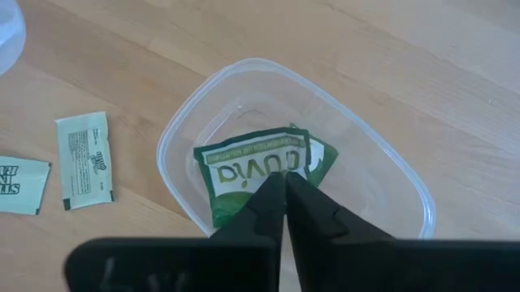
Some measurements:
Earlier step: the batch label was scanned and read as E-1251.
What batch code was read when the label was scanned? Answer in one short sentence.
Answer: The batch code was E-1251.
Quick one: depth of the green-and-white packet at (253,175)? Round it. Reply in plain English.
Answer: The green-and-white packet at (253,175) is at a depth of 0.11 m.
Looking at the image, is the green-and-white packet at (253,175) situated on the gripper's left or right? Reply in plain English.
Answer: Aligning the TCP with the green-and-white packet at (253,175) requires a shift to the left.
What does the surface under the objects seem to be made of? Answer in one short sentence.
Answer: It seems to be made of wood.
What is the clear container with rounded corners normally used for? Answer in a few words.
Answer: Storing or holding items
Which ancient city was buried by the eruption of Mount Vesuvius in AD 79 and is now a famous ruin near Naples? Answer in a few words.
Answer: Pompeii
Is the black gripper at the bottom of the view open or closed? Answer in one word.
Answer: Closed
